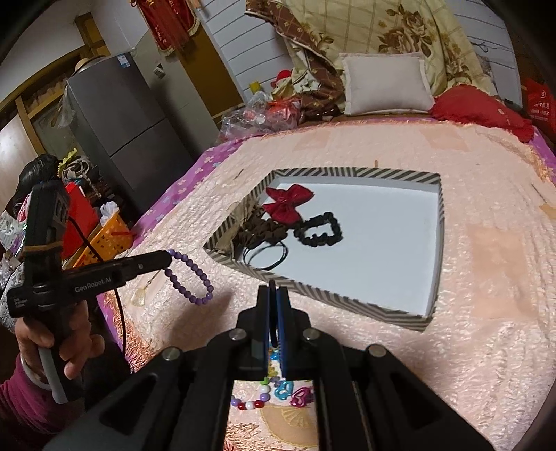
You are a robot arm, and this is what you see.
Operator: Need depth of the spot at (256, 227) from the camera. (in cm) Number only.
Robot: 33.9
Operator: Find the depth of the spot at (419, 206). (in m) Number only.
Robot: 0.250
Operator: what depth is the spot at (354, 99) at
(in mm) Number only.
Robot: 715
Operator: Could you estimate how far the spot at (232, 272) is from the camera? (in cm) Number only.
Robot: 32.3
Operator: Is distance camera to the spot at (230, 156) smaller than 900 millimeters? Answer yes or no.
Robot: Yes.
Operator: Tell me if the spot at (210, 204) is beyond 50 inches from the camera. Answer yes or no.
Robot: No.
